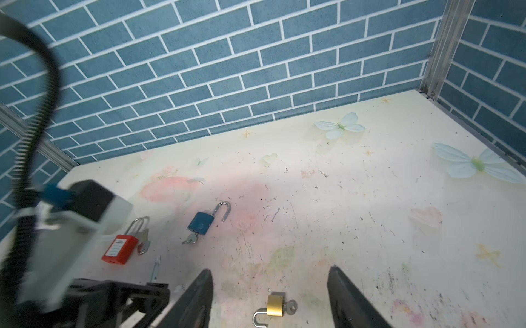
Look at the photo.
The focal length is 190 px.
- fingertips to the silver key at [192, 238]: 28.3 centimeters
- gripper lateral delta to the red plastic padlock: 26.8 centimeters left
- camera-to-red plastic padlock distance: 33.4 centimeters
